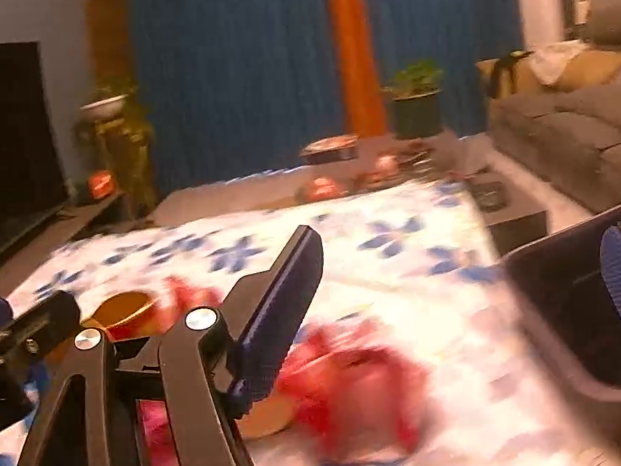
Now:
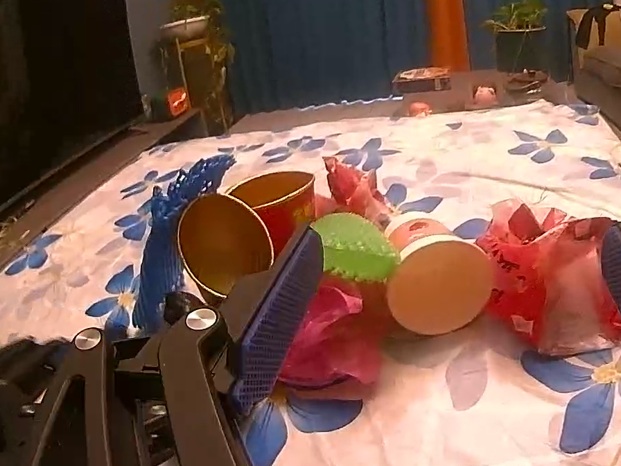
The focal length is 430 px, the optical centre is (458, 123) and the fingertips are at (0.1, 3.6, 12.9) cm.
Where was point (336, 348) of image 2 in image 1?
[163, 449]
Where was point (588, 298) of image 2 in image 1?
[383, 412]
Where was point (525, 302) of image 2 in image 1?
[315, 418]
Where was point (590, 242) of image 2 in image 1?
[367, 367]
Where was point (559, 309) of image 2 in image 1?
[350, 424]
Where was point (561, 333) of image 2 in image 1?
[352, 445]
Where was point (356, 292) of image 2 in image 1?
[162, 408]
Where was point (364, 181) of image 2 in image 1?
[202, 295]
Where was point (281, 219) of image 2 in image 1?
[129, 337]
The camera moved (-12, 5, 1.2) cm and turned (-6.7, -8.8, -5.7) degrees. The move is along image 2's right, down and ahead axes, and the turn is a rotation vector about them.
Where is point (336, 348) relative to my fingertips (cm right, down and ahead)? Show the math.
In image 1: (163, 449)
Lens distortion: too large to triangulate
Estimated depth ≈ 21.6 cm
Right of the camera ≈ -7.0 cm
Down from the camera ≈ 13.0 cm
From the fingertips = (right, down, depth) − fingertips = (-7.0, 13.0, 21.6) − (0.1, 3.6, 12.9) = (-7.1, 9.4, 8.7) cm
Between the fingers? no
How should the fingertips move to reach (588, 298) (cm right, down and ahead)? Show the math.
In image 1: (383, 412)
Lens distortion: too large to triangulate
Estimated depth ≈ 25.3 cm
Right of the camera ≈ 8.4 cm
Down from the camera ≈ 11.3 cm
From the fingertips = (right, down, depth) − fingertips = (8.4, 11.3, 25.3) − (0.1, 3.6, 12.9) = (8.3, 7.7, 12.4) cm
Between the fingers? no
